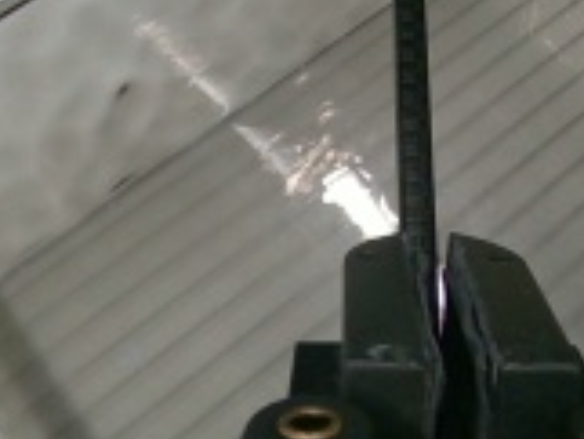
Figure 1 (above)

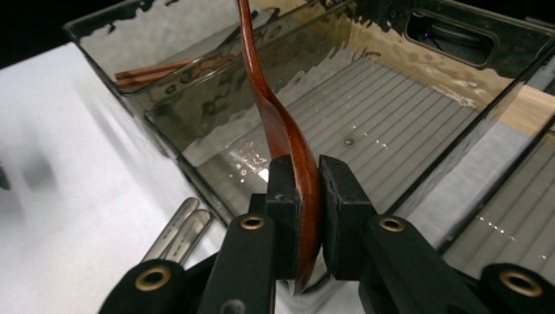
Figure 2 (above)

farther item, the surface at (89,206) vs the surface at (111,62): The surface at (111,62).
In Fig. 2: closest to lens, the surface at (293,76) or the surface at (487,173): The surface at (487,173).
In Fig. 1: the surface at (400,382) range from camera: 0.073 m.
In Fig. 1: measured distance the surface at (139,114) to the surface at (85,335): 0.060 m.
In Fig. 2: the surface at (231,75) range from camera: 0.220 m.
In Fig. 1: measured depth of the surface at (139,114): 0.214 m.
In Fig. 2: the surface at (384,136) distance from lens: 0.252 m.
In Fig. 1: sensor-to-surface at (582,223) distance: 0.205 m.
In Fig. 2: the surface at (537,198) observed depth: 0.205 m.
